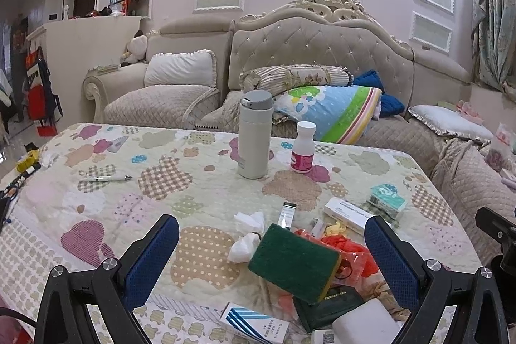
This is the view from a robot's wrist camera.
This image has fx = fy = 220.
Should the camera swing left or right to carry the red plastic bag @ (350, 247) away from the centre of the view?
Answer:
left
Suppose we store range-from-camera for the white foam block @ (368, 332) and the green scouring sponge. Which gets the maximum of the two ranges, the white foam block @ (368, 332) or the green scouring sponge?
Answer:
the green scouring sponge
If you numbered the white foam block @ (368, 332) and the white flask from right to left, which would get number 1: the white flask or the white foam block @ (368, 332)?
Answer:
the white foam block
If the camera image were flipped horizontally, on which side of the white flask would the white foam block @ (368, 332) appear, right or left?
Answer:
left
